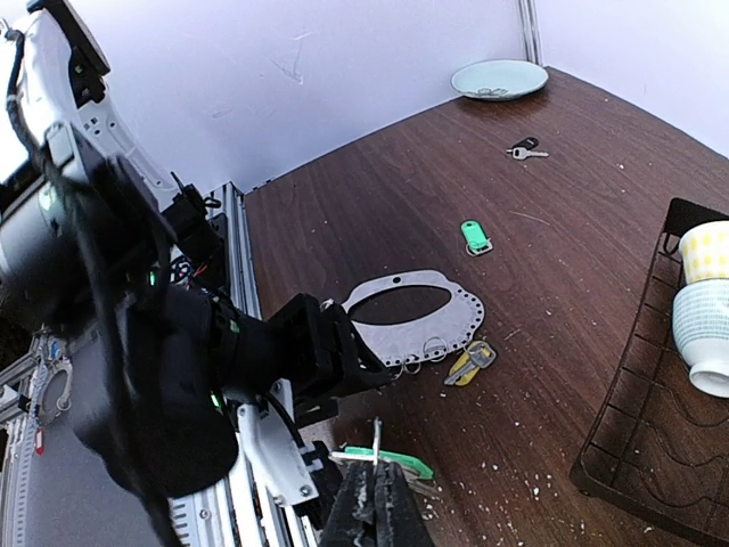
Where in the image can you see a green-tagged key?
(387,458)

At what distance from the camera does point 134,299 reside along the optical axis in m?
0.148

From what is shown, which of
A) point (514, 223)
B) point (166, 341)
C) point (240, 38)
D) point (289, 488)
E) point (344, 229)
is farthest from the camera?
point (240, 38)

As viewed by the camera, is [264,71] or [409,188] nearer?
[409,188]

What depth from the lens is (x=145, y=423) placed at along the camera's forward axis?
0.355ft

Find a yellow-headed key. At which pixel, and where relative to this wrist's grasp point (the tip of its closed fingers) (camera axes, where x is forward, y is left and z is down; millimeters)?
(469, 361), offset (250, -90, 29)

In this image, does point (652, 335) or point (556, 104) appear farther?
point (556, 104)

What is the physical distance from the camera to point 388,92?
2.392 feet

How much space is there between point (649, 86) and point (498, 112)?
283 millimetres

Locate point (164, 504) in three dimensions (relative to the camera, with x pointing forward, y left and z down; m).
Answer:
(0.123, 0.084, 0.096)

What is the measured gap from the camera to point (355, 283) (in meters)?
0.457

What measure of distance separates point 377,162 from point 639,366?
485mm

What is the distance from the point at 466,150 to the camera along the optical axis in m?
0.569

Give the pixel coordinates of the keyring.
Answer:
[447,328]

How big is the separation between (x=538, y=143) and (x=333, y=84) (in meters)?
0.394

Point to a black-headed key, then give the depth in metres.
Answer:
(529, 145), 0.531 metres

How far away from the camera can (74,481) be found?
36.6 centimetres

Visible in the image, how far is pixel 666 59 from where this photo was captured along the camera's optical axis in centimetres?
41.9

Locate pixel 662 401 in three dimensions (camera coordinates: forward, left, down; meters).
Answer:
(0.253, -0.251, 0.112)

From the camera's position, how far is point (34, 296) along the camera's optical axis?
4.88 inches

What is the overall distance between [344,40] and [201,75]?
27.1cm
